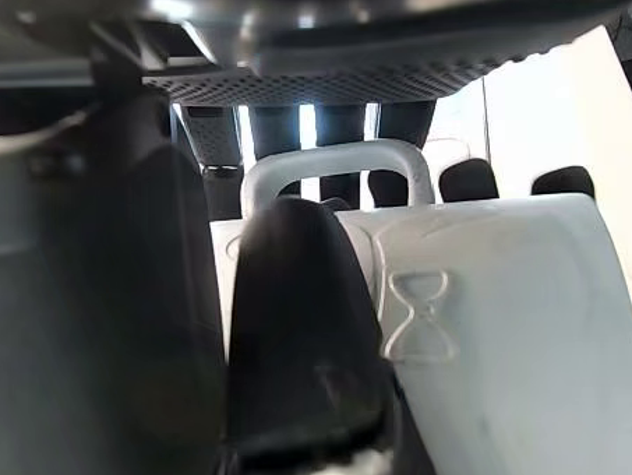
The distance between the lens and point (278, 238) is 0.066 m.
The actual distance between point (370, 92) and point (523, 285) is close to 0.044 m.
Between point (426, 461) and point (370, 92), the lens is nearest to point (426, 461).
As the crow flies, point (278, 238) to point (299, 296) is 0.011 m.
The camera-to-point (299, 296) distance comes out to 0.060 m.
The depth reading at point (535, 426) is 0.059 m.
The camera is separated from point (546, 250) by 0.070 m.
